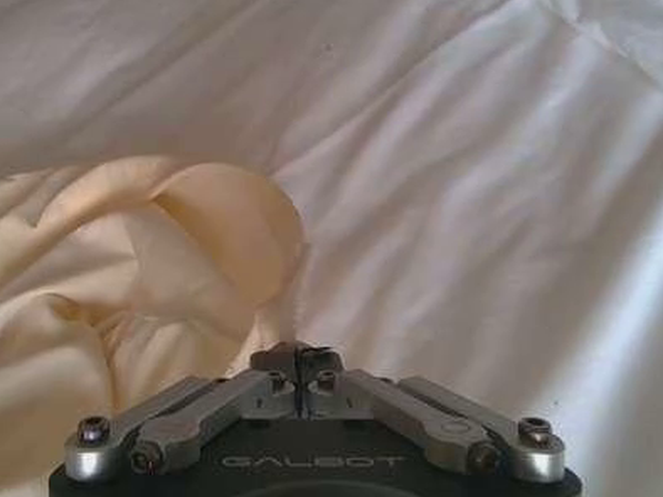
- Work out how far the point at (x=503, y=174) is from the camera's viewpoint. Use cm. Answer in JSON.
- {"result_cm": 34.0}
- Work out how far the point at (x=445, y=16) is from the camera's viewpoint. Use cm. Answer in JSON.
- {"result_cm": 42.0}
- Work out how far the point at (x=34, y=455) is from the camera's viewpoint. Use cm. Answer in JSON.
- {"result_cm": 31.7}
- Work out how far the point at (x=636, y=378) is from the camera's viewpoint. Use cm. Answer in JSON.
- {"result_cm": 25.9}
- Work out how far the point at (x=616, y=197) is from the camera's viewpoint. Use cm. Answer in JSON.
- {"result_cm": 30.8}
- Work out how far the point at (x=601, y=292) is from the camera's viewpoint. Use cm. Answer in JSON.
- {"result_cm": 28.4}
